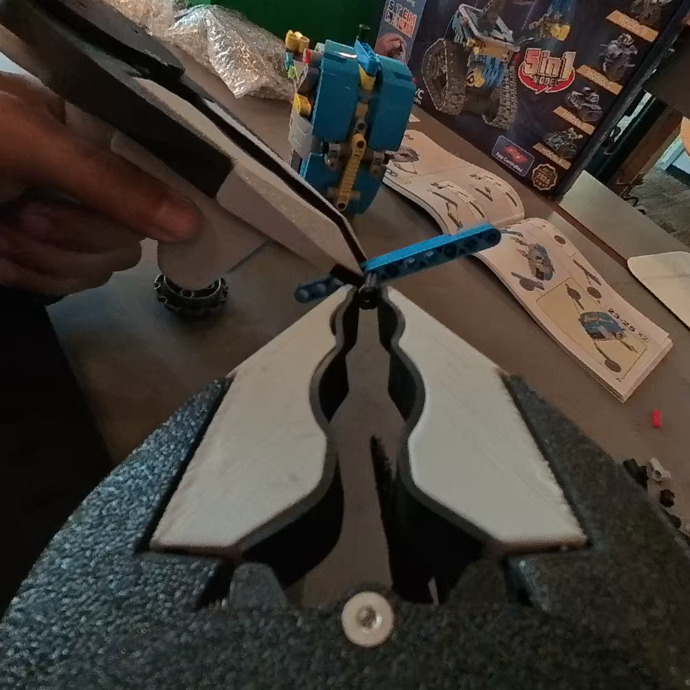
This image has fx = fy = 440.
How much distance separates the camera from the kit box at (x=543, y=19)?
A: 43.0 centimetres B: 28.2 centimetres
A: 43.0 centimetres

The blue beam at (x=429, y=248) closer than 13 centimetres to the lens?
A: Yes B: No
B: No

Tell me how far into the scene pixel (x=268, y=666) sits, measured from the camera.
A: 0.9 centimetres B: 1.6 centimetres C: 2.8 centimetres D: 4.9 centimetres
D: 4.9 centimetres

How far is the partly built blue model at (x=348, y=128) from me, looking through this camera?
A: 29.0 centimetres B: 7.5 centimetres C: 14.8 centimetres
A: 29.0 centimetres

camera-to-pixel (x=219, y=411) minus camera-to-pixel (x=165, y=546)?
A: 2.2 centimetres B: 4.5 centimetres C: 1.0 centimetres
A: 2.2 centimetres

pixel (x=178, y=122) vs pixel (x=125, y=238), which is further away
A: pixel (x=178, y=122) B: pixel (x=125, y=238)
B: pixel (x=125, y=238)

